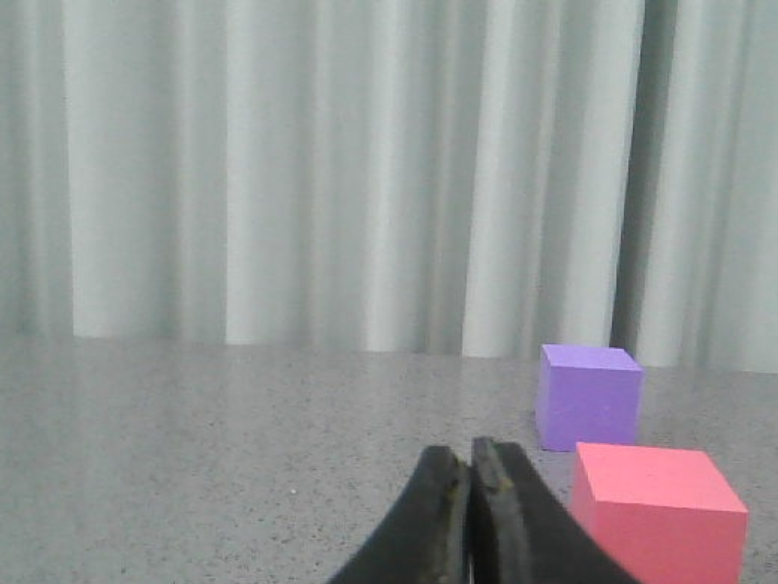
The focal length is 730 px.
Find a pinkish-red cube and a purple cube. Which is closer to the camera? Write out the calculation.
Pinkish-red cube: pixel (662, 509), depth: about 28.6 cm
Purple cube: pixel (588, 396), depth: about 48.6 cm
Depths: 28.6 < 48.6
Closer to the camera: pinkish-red cube
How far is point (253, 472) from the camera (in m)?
0.44
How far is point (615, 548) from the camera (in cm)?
29.1
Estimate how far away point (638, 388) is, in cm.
48.5
